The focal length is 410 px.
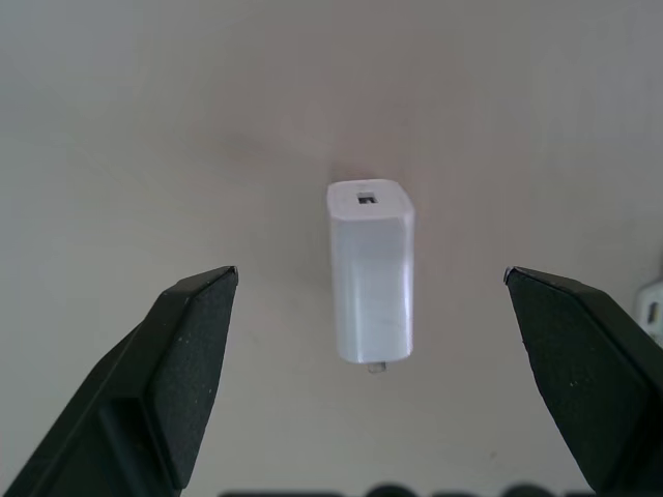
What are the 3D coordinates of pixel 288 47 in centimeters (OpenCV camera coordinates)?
(-1.2, -5.9, 11.8)

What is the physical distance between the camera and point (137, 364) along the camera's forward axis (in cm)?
6.3

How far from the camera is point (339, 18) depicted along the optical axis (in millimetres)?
115

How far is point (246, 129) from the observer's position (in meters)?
0.13

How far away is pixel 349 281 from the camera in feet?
0.37

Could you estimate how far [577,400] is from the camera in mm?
75

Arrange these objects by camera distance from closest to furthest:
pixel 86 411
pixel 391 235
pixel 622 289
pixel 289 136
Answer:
1. pixel 86 411
2. pixel 391 235
3. pixel 289 136
4. pixel 622 289

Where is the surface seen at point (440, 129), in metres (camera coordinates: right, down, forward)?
(0.034, -0.038, 0.128)

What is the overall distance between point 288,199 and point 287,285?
2.9cm

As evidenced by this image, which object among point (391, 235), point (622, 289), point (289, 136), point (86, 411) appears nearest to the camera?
point (86, 411)

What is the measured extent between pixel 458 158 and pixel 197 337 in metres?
0.10

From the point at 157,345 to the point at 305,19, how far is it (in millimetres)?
97

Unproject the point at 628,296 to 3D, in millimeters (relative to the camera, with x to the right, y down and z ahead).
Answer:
(114, 18, 155)

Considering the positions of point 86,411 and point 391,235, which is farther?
point 391,235

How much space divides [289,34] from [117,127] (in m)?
0.06

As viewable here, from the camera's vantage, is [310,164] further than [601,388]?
Yes

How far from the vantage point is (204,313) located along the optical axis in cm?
8.0

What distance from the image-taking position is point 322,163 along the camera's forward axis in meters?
0.13

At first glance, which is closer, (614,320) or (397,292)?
(614,320)

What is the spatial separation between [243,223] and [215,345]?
0.192 feet

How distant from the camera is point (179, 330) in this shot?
6.9 cm

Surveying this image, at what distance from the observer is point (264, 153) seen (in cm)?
13.0

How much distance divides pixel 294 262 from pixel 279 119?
47mm
